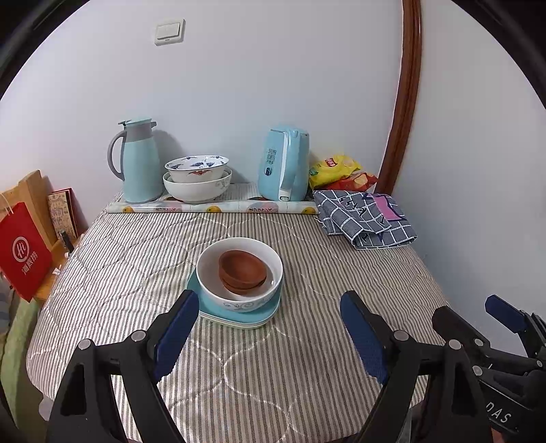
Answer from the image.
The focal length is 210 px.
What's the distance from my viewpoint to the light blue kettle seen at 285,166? 467 millimeters
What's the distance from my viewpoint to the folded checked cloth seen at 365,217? 510 millimeters
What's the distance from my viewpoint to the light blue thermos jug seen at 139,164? 463 millimeters
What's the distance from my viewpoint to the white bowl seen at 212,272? 296 millimeters
